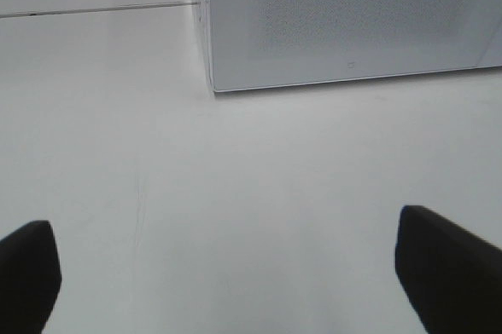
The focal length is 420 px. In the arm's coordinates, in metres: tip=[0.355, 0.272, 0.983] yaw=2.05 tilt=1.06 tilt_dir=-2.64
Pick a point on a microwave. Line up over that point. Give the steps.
Microwave: at (342, 14)
Going straight down, the gripper lands: below the picture
Error right in the picture ≈ 0.123 m
Error up in the picture ≈ 0.353 m
Picture right, in the arm's axes = (cos(yaw), sin(yaw)) = (cos(2.05), sin(2.05)) = (-0.461, 0.887)
Picture up, in the arm's axes = (-sin(yaw), cos(yaw)) = (-0.887, -0.461)
Move = error right × picture right + error up × picture up = 0.123 × (-0.461, 0.887) + 0.353 × (-0.887, -0.461) = (-0.370, -0.054) m
Goal = tip + move = (0.355, 0.272) + (-0.370, -0.054) = (-0.015, 0.218) m
Length of the move = √((-0.370)² + (-0.054)²) = 0.374 m
Lined up before the move (within 0.02 m)? 0.374 ≥ 0.02, so no
